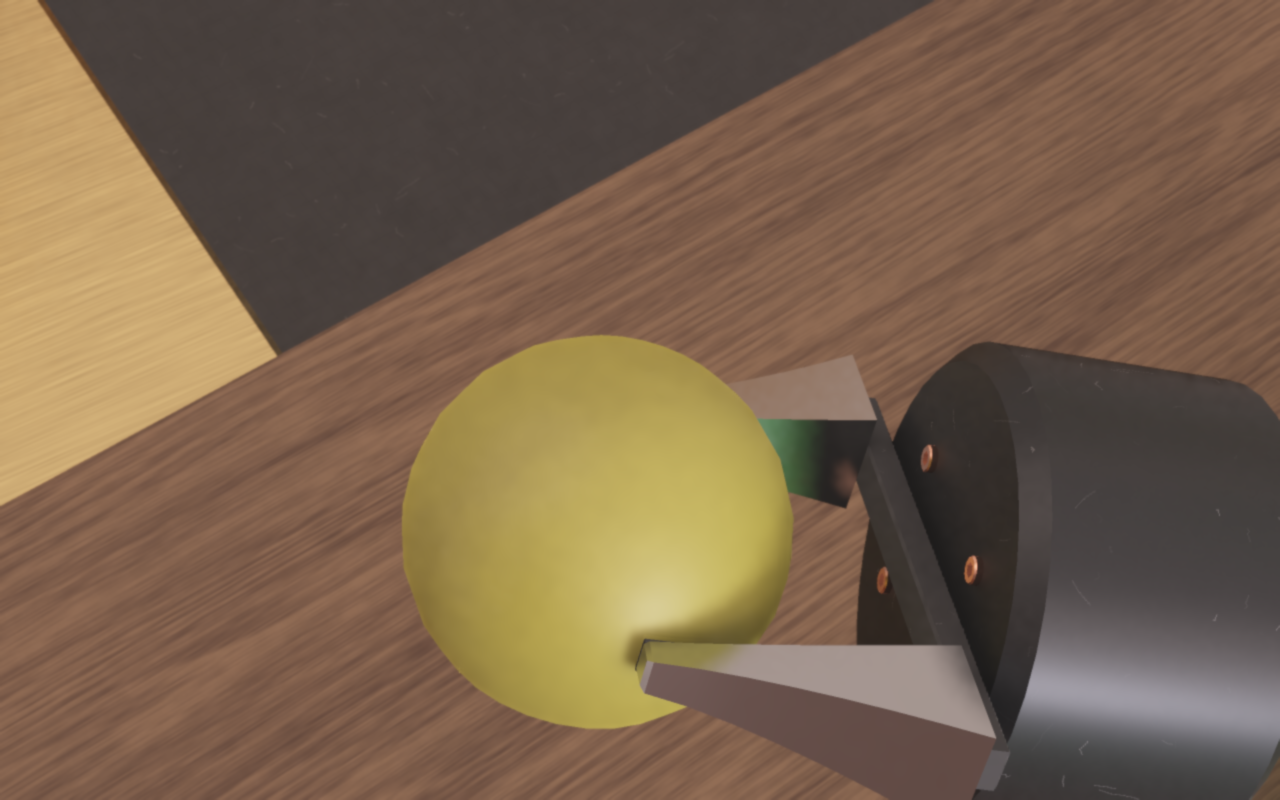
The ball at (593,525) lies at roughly 396 mm from the camera.
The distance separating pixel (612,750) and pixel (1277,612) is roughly 308 mm.
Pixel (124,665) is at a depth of 670 mm.
